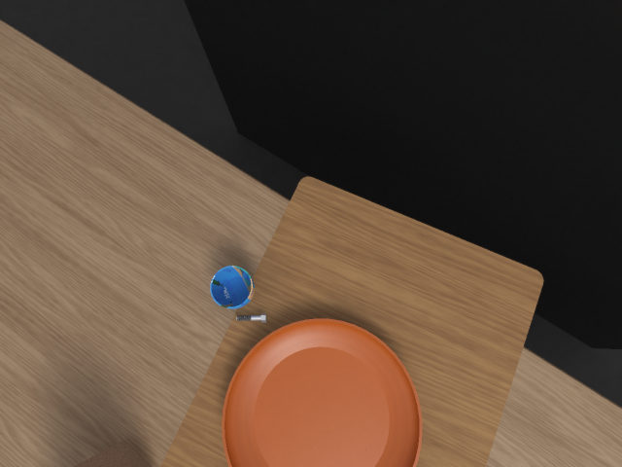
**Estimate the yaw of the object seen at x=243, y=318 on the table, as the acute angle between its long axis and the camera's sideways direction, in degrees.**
1

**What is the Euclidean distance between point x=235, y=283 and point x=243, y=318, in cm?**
4.2

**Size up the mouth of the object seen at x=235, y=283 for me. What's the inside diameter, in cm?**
4.3

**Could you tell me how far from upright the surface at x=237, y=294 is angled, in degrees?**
90

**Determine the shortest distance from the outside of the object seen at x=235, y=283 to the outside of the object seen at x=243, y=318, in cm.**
1.0

